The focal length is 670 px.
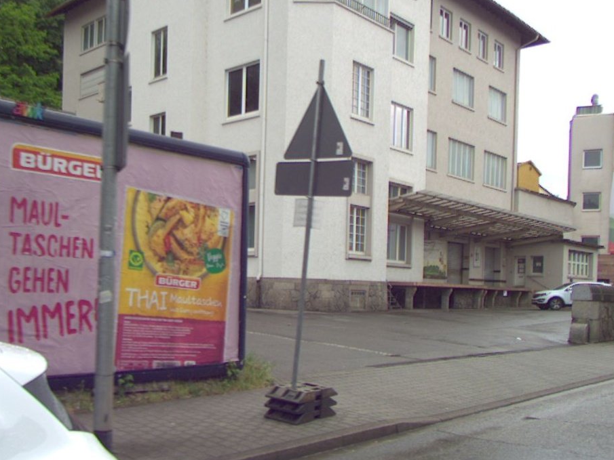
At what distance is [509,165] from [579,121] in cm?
1629

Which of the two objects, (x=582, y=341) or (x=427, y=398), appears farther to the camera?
(x=582, y=341)

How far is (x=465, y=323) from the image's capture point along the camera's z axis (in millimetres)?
22990

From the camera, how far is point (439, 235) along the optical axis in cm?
4053

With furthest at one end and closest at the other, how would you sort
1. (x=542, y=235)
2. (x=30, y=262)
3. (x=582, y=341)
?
(x=542, y=235) > (x=582, y=341) > (x=30, y=262)

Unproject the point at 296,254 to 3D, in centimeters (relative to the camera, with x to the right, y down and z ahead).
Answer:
(-43, 92, 2620)

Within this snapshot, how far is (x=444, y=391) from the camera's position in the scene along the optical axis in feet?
32.9

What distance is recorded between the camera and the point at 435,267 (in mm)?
40040

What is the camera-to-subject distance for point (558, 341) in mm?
19381

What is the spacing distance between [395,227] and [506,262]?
15.3 metres

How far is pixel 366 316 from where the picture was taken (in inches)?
926

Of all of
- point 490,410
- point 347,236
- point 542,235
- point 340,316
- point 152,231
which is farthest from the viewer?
point 542,235

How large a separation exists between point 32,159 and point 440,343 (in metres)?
12.0

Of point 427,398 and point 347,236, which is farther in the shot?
point 347,236

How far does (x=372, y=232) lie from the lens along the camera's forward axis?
94.5 feet

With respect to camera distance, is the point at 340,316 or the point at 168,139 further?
the point at 340,316

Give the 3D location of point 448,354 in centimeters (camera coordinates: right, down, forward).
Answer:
(285, 249, 1450)

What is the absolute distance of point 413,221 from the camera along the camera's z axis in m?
35.2

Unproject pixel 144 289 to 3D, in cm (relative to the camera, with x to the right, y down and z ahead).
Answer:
(-190, 67, 772)

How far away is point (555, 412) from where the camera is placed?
29.6 ft

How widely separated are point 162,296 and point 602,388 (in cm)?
731

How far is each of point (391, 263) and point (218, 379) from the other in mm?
25215

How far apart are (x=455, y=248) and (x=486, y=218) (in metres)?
4.03
